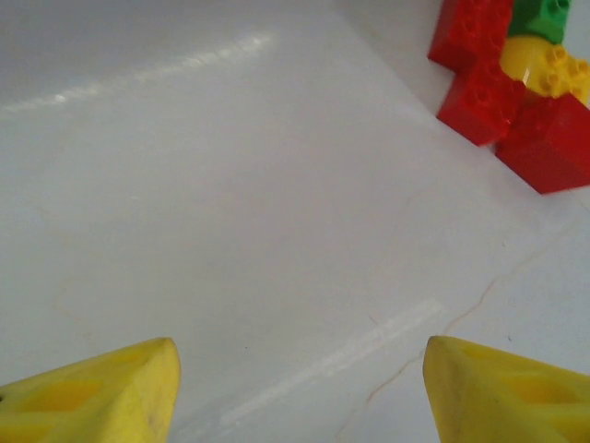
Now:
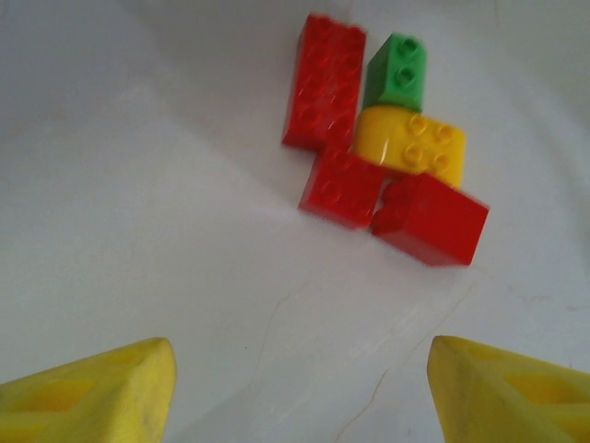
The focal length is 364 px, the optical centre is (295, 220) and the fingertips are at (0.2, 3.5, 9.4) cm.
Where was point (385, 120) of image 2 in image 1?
[528, 47]
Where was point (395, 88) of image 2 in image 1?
[547, 14]
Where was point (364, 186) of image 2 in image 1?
[507, 100]
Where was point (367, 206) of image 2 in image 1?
[507, 117]
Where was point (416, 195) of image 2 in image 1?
[559, 111]
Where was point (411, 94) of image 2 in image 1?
[560, 24]
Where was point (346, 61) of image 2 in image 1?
out of view
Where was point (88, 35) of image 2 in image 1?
out of view
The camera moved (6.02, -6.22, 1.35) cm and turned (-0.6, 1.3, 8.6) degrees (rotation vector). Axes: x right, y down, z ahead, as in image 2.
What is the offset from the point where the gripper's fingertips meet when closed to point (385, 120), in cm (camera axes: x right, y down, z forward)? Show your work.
Same point in image 1: (528, 47)
Lens distortion: small
With the camera's turn undone = (528, 47) rotated by (0.6, -1.3, -8.6) degrees = (489, 13)
Disparity in y = 13 - 120 = -107 px
Pixels from centre = 13 - 220 = -207 px
Depth = (focal length × move down - pixels from centre × move ahead) / disparity = (364 × (-6.22) - (-207) × 1.35) / (-107) = (-2264.08 - (-279.45)) / (-107) = -1984.63 / (-107) = 18.5 cm
Right of the camera = (x - centre x) × depth / focal length = (385 - 295) × 18.5 / 364 = 4.6 cm
Down from the camera = (y - centre y) × depth / focal length = (120 - 220) × 18.5 / 364 = -5.1 cm
Offset = (right, down, depth) - fingertips = (4.6, -5.1, 18.5) - (0.2, 3.5, 9.4) = (4.4, -8.6, 9.1) cm
Would the fingertips close on that exact spot? no
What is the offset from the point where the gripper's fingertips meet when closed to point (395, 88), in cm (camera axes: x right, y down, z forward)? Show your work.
Same point in image 1: (547, 14)
Lens distortion: small
With the camera's turn undone = (547, 14) rotated by (0.6, -1.3, -8.6) degrees = (503, -23)
Disparity in y = -23 - 88 = -111 px
Pixels from centre = -23 - 220 = -243 px
Depth = (focal length × move down - pixels from centre × move ahead) / disparity = (364 × (-6.22) - (-243) × 1.35) / (-111) = (-2264.08 - (-328.05)) / (-111) = -1936.03 / (-111) = 17.4 cm
Right of the camera = (x - centre x) × depth / focal length = (395 - 295) × 17.4 / 364 = 4.8 cm
Down from the camera = (y - centre y) × depth / focal length = (88 - 220) × 17.4 / 364 = -6.3 cm
Offset = (right, down, depth) - fingertips = (4.8, -6.3, 17.4) - (0.2, 3.5, 9.4) = (4.6, -9.8, 8.0) cm
Would the fingertips close on that exact spot? no
